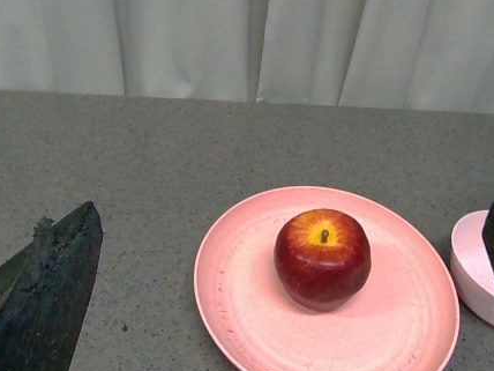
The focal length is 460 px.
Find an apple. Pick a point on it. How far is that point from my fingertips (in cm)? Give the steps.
Where the fingertips would meet: at (291, 216), depth ≈ 10.2 cm
Apple: at (321, 247), depth ≈ 36.7 cm
Forward = object depth - fingertip depth = 36.7 - 10.2 = 26.5 cm
Right of the fingertips ≈ 5.0 cm
Down from the fingertips ≈ 7.3 cm
Distance = sqrt(forward^2 + right^2 + down^2) = sqrt(26.5^2 + 5.0^2 + 7.3^2) = 27.9 cm
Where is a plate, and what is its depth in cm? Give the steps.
Position in the image: (375, 350)
Opposite edges: (195, 294), (456, 294)
Apparent size = 456 - 195 = 261 px
True size ≈ 22.3 cm
Depth = focal length * true size / apparent size = 460 * 22.3 / 261 = 39.3 cm
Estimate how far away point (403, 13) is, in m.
0.628
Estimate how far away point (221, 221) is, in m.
0.448
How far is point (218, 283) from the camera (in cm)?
40.8
